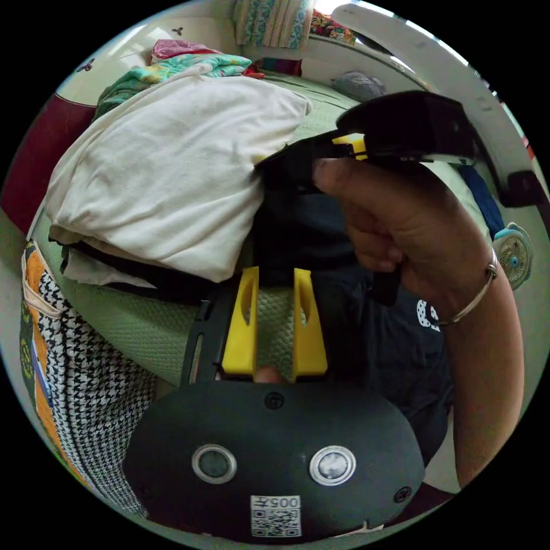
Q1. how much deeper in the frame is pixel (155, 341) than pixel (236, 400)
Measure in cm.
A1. 12.1 cm

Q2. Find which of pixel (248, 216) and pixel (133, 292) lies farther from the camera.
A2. pixel (133, 292)

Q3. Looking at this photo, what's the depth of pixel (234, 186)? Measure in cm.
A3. 13.4 cm

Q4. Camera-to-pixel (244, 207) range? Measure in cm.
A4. 13.8 cm

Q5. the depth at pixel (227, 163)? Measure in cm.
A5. 13.1 cm

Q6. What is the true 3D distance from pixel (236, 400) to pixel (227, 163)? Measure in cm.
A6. 18.3 cm

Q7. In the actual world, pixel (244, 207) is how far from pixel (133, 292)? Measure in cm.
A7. 18.3 cm

